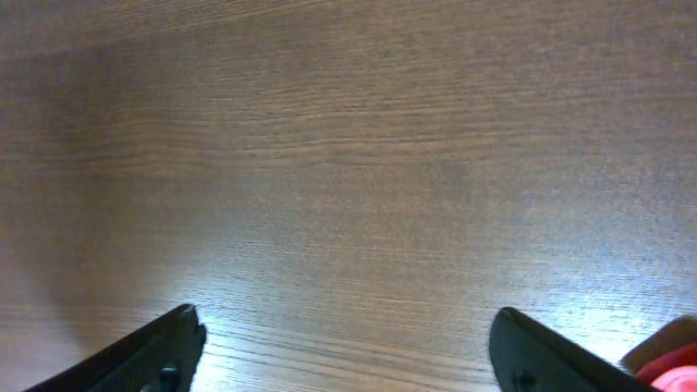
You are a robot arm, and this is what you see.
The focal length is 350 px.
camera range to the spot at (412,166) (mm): 235
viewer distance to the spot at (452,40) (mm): 214
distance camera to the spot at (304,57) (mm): 242
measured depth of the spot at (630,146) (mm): 198
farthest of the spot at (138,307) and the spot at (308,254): spot at (138,307)
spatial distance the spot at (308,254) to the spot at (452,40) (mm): 176
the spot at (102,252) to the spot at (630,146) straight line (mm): 419
